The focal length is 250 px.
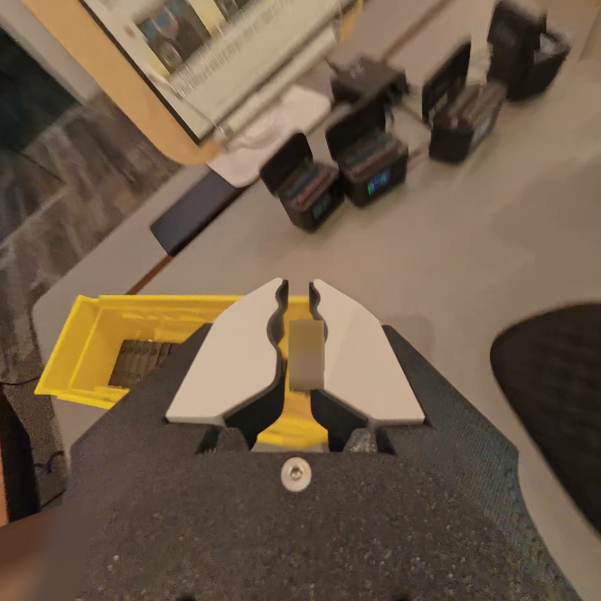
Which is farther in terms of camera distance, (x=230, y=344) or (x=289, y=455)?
(x=230, y=344)

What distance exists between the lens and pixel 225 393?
0.068 meters

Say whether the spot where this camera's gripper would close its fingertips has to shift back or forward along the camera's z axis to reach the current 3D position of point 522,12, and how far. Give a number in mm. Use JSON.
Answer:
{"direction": "forward", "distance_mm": 115}

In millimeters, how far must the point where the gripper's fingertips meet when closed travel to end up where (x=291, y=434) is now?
114

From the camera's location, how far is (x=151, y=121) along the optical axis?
28.9 centimetres

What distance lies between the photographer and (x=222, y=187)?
44.2 cm

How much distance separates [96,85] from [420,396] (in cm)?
425.0

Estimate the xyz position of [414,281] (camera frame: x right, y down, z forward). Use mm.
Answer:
(128, -21, 281)

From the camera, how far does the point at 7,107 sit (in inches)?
122.08

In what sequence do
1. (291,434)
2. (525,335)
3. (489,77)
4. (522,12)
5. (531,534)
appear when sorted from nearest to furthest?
(531,534) → (291,434) → (525,335) → (522,12) → (489,77)

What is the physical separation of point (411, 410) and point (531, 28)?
41.5cm

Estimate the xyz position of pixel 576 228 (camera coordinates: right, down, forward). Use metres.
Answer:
(0.275, -0.071, 0.251)

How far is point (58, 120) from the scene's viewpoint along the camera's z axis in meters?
2.797

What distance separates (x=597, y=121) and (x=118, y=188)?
7.898 ft

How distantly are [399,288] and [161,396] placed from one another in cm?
26.5

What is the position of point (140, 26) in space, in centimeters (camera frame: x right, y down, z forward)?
(-16.3, -27.9, 25.6)

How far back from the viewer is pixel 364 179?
0.966 feet

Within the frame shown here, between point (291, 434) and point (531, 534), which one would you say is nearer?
point (531, 534)

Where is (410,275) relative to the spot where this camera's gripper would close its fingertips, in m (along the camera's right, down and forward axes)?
(0.126, -0.019, 0.142)

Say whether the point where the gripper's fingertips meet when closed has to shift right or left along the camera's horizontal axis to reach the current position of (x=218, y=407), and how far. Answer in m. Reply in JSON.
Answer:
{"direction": "left", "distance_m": 0.020}

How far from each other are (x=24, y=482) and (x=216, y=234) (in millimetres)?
394

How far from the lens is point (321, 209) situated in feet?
1.065

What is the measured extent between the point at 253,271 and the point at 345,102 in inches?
13.20

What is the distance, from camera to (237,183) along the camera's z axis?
0.429 metres

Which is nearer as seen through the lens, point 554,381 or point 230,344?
point 230,344

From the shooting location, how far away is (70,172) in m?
2.223

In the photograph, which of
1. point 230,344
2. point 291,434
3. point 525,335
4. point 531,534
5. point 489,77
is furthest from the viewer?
point 489,77
